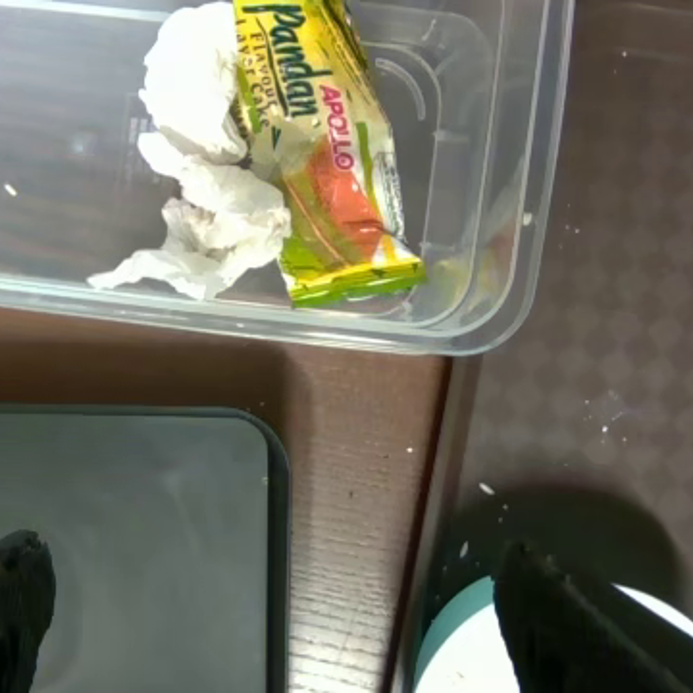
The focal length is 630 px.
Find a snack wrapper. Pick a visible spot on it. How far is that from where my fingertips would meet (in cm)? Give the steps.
Where the fingertips would meet: at (265, 570), depth ≈ 9.5 cm
Snack wrapper: at (312, 122), depth ≈ 24.1 cm
Forward = object depth − fingertip depth = 24.1 − 9.5 = 14.6 cm
Right of the fingertips ≈ 1.7 cm
Down from the fingertips ≈ -12.1 cm
Total distance = √(forward² + right² + down²) = √(14.6² + 1.7² + (-12.1)²) = 19.0 cm
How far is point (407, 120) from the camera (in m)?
0.259
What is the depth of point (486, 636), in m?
0.234
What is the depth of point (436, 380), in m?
0.264
